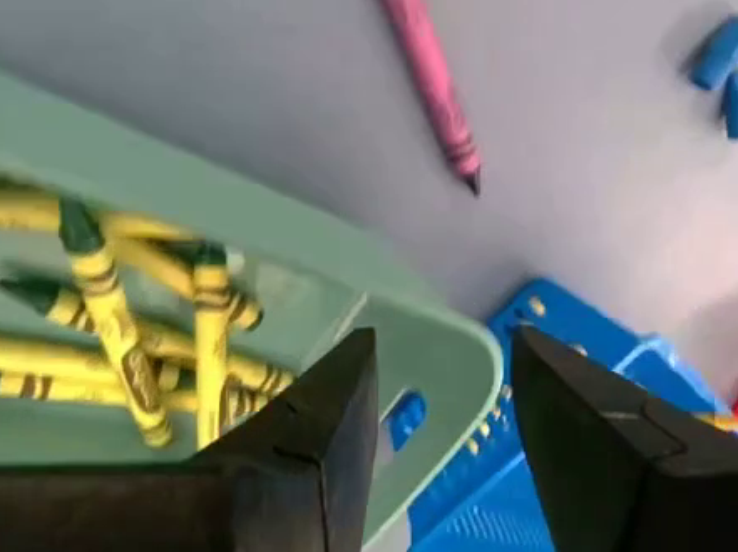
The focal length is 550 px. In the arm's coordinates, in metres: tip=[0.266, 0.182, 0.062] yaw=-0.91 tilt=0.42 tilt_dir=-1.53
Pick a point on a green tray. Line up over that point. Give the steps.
Green tray: pixel (410, 328)
Going straight down, the gripper lands at: (349, 208)
Error right in the picture ≈ 0.009 m
Error up in the picture ≈ -0.027 m
Picture right, in the arm's axes = (cos(yaw), sin(yaw)) = (cos(-0.91), sin(-0.91)) = (0.614, -0.790)
Picture up, in the arm's axes = (-sin(yaw), cos(yaw)) = (0.790, 0.614)
Move = error right × picture right + error up × picture up = 0.009 × (0.614, -0.790) + (-0.027) × (0.790, 0.614) = (-0.016, -0.024) m
New position = tip + move = (0.266, 0.182) + (-0.016, -0.024) = (0.250, 0.158) m
Length of the move = √((-0.016)² + (-0.024)²) = 0.029 m
Already lined up (within 0.02 m)? 0.029 ≥ 0.02, so no
